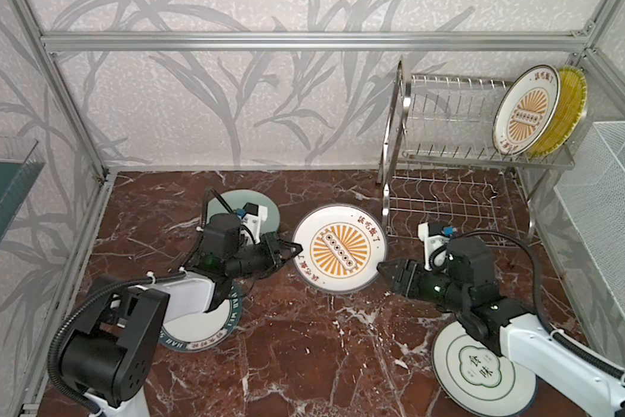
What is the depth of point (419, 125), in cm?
118.0
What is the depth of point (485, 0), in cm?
92.8
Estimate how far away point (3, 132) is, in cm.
88.4
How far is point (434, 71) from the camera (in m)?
1.057
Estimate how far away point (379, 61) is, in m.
1.038
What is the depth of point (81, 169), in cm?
119.7
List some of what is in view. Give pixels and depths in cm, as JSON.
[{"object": "yellow grid plate", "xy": [573, 91], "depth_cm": 80.7}, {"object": "aluminium cage frame", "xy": [50, 42], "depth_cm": 96.1}]
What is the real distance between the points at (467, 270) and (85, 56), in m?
0.933
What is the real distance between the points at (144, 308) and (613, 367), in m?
0.537
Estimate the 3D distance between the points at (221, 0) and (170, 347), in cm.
72.9
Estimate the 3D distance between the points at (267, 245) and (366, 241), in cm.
22.1
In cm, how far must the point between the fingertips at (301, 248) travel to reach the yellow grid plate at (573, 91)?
59.1
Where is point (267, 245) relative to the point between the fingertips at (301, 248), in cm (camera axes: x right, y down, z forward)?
-6.6, -1.4, -8.7
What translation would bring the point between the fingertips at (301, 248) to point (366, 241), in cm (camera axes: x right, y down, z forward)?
13.7, -1.4, 0.0
